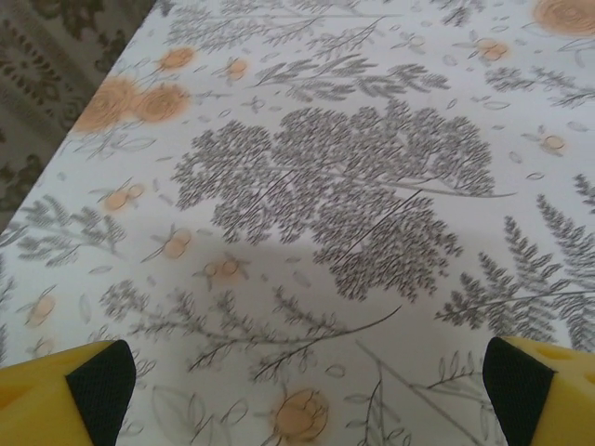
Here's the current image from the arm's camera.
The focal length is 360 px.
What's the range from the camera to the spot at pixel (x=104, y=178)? That's 20.0 cm.
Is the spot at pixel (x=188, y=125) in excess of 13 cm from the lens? yes
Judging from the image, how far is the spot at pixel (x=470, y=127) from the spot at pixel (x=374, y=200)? 6.2 cm or so.
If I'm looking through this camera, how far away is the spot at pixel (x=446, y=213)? I'd estimate 15.8 cm.
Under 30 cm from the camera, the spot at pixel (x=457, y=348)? yes
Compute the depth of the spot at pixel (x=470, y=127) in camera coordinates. 17.6 cm or so.
